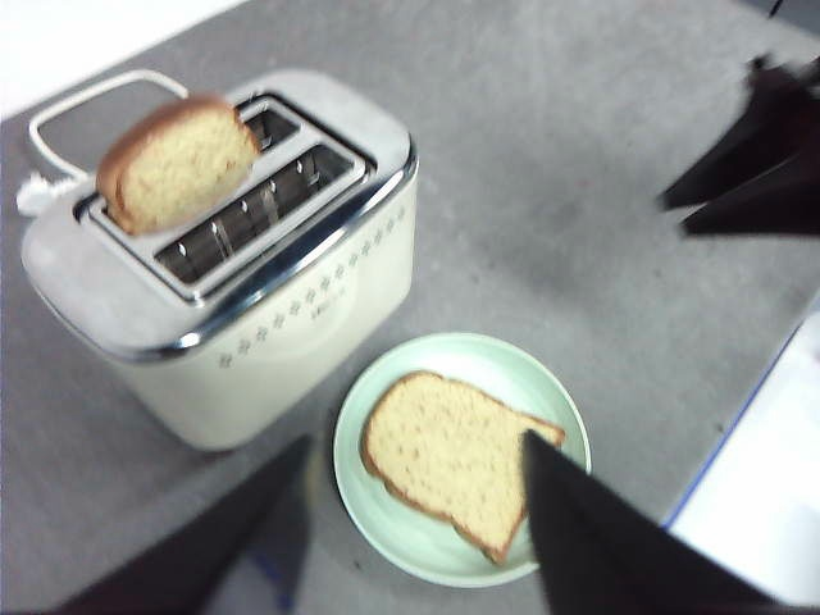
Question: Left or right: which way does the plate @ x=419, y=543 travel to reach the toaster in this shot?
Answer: Left.

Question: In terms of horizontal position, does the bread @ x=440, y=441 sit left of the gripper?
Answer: No.

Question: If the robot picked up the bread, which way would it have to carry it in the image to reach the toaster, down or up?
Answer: Up.

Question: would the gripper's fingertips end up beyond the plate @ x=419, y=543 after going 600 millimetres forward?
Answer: Yes.

